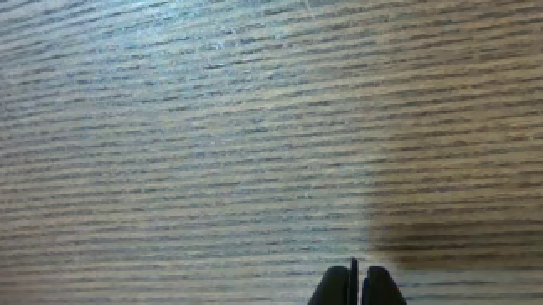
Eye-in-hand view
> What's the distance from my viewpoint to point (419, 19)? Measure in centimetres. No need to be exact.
About 9 cm.
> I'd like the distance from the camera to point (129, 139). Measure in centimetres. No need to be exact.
About 13 cm.
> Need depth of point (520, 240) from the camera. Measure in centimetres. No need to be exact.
About 10 cm.
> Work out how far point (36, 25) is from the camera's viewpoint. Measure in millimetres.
About 126 mm.
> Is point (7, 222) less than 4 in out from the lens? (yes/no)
No.
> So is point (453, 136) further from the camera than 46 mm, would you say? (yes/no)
Yes.
